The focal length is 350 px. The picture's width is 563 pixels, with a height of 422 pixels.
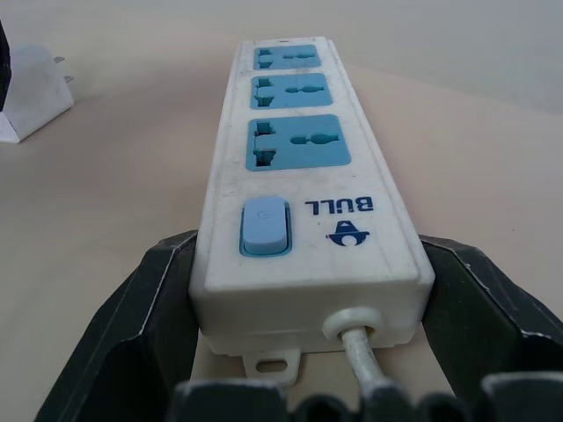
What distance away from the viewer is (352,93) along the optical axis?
0.145m

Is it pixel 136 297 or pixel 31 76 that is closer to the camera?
pixel 136 297

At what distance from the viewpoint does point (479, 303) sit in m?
0.065

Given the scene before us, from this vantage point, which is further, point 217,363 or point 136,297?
point 217,363

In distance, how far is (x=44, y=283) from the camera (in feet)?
0.383

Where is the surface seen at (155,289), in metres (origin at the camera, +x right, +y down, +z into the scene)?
(-0.023, 0.015, 0.066)

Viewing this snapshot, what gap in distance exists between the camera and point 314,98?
14.3 cm

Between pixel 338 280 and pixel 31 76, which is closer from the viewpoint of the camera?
pixel 338 280

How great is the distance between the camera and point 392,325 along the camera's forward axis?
8.5 centimetres

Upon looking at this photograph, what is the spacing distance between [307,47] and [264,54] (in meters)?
0.024

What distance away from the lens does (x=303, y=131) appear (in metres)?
0.123

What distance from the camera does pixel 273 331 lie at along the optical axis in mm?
86

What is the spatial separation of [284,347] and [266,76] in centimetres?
12.1

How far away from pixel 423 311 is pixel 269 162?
63 mm

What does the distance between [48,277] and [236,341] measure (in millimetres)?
75

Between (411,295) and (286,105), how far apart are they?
0.090 metres

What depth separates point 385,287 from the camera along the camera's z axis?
0.249 feet

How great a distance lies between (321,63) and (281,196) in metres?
0.102

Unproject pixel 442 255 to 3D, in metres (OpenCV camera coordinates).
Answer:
(0.037, 0.010, 0.077)

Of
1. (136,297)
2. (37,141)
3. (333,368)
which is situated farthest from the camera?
(37,141)

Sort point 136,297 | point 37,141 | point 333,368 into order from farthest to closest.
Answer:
point 37,141, point 333,368, point 136,297

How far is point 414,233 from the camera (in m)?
0.084

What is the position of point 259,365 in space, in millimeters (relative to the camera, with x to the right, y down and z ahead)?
(-5, 42, 95)
